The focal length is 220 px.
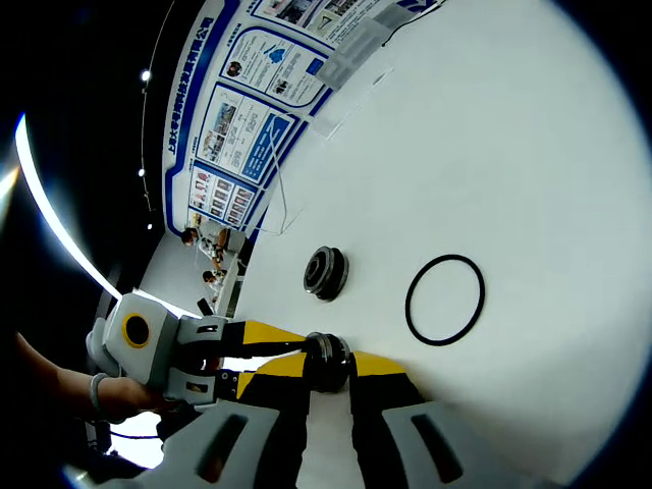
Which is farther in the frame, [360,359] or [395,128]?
[395,128]

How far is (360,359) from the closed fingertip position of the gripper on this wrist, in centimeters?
3.6

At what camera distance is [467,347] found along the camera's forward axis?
0.07 m

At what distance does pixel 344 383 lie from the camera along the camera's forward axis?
119 mm

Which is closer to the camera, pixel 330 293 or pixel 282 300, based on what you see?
pixel 330 293

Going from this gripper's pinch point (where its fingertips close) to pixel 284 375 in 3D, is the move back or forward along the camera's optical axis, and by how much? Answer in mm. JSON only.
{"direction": "back", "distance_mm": 42}

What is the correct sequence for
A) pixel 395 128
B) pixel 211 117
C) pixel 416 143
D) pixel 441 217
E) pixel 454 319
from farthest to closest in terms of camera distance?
pixel 211 117, pixel 395 128, pixel 416 143, pixel 441 217, pixel 454 319

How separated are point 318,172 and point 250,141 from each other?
2285 mm

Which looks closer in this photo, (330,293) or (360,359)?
(360,359)

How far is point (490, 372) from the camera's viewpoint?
54 mm

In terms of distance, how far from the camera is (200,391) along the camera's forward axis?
11.4 centimetres

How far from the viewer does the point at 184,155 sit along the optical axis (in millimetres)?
2257

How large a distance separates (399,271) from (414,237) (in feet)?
0.07

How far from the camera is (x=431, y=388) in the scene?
7.2cm

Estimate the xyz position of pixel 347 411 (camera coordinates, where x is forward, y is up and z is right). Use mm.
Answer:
(104, -95, 11)

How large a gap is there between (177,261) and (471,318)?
4.87 meters

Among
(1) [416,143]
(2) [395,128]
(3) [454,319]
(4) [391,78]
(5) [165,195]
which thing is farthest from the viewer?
(5) [165,195]

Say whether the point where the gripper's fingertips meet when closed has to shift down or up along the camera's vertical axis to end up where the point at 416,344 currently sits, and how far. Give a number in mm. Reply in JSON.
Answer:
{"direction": "up", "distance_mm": 17}

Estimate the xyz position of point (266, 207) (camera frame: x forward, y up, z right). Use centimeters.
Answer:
(306.7, 66.6, -94.3)

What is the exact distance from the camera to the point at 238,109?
1797mm

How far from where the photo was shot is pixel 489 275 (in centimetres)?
7.2

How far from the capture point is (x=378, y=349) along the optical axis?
110 millimetres

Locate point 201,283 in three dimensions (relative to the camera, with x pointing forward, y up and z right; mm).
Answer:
(3825, -644, -2627)

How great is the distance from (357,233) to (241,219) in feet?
11.53

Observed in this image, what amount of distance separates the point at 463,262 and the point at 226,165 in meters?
2.97

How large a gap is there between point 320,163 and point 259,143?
7.297 ft

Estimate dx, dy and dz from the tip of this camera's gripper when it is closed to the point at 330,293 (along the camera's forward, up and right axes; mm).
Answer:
(42, 29, -4)
